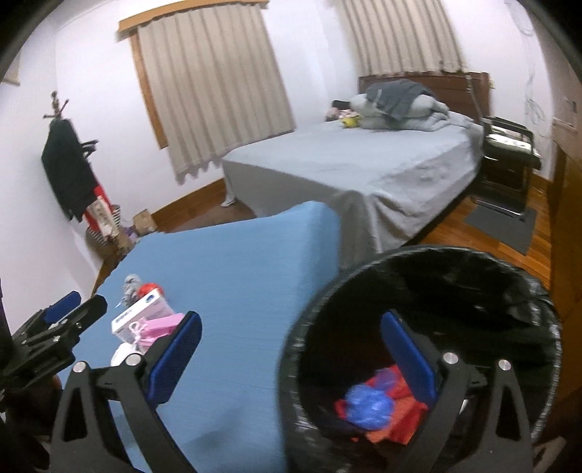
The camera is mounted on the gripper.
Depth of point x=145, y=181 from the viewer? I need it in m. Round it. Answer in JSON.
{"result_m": 2.0}
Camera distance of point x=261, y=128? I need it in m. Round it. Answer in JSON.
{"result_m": 2.4}
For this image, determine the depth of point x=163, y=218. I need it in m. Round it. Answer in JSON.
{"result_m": 2.3}
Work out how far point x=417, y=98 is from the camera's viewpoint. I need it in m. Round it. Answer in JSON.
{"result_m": 1.1}
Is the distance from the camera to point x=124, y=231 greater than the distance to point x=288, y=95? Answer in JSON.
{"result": false}
